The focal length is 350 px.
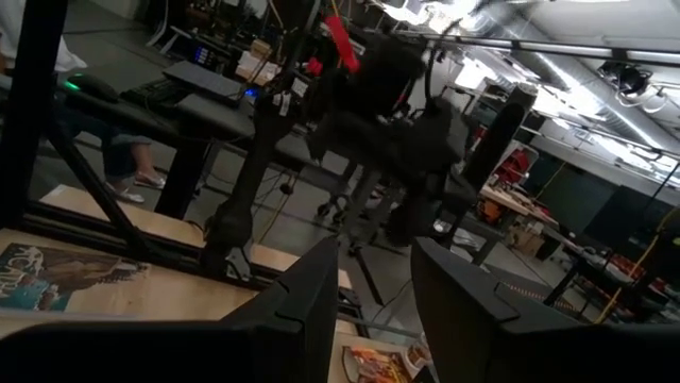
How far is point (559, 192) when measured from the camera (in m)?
5.079

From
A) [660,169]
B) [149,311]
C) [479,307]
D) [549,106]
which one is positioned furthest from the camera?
[549,106]

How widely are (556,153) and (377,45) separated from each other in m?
5.872

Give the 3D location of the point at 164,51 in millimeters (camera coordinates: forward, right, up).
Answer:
(4305, -2257, 1775)

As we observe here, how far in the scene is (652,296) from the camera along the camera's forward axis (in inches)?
80.27

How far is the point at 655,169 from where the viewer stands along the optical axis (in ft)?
15.111

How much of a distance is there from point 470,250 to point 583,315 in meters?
1.431

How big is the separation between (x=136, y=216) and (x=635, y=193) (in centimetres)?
286.4

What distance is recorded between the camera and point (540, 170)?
5328 millimetres

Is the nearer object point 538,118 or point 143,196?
point 143,196

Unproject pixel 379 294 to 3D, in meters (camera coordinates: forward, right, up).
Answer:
(2.568, 0.272, -0.755)

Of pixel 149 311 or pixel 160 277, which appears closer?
pixel 149 311

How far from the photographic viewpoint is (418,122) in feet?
1.158

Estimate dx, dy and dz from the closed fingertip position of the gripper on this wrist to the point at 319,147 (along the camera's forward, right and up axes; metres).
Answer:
(0.267, -0.037, 0.068)

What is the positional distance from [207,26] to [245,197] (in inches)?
177.61

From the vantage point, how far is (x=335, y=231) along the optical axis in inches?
123.25

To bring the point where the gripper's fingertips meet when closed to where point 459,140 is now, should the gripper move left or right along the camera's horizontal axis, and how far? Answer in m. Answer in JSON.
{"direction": "right", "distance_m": 0.107}

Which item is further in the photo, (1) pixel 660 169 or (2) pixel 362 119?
(1) pixel 660 169

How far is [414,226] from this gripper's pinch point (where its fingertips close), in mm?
265

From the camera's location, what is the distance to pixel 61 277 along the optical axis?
57.1cm

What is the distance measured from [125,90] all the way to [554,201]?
5574 millimetres

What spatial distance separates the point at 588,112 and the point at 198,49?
5.346 metres

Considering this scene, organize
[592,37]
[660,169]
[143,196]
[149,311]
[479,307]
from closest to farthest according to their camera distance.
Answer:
[479,307]
[149,311]
[143,196]
[592,37]
[660,169]

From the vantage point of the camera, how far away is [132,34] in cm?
480.5

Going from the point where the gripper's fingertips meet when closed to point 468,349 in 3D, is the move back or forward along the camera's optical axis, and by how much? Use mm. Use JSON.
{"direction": "back", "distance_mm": 40}

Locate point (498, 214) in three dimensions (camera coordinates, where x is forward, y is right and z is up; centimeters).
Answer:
(339.0, 153.4, -21.3)

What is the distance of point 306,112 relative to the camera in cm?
41.4
